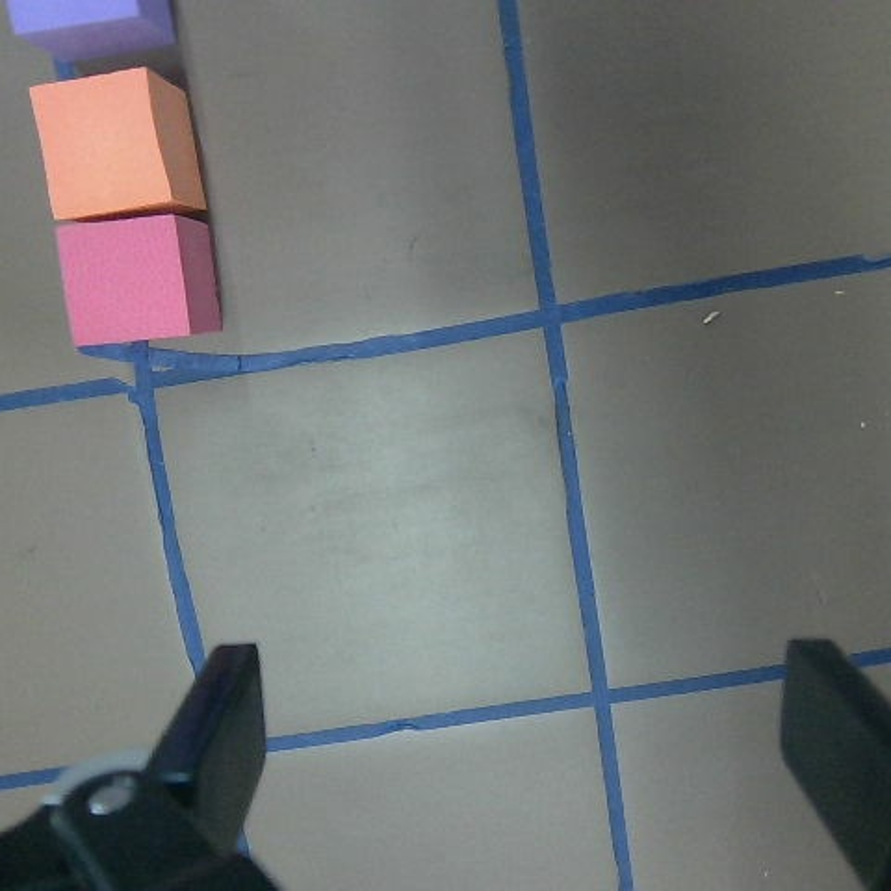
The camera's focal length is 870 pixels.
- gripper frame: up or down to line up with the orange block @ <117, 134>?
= up
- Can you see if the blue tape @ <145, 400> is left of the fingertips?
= yes
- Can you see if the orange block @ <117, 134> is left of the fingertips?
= yes
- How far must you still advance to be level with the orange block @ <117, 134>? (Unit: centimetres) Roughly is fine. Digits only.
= 29
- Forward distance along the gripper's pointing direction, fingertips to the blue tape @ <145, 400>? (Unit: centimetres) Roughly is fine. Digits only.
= 35
